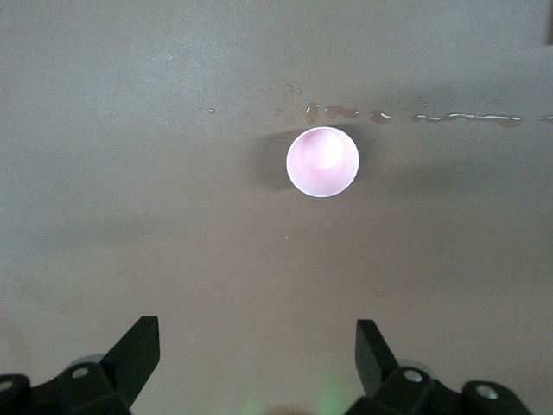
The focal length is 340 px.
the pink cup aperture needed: 8.0 cm
